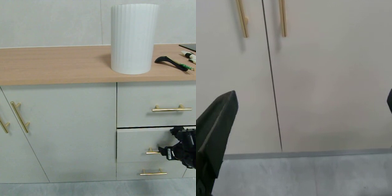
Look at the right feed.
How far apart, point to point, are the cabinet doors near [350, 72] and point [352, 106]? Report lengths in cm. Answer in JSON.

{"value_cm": 11.3}

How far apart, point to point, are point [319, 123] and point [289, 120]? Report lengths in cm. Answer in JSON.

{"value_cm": 9.2}

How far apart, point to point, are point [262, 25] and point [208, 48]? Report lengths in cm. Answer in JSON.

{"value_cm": 12.8}

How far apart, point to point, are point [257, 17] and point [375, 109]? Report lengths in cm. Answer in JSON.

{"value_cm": 39.6}

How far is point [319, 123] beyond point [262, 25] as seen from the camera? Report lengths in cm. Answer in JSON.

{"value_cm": 19.1}

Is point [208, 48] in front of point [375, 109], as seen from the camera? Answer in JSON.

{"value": true}

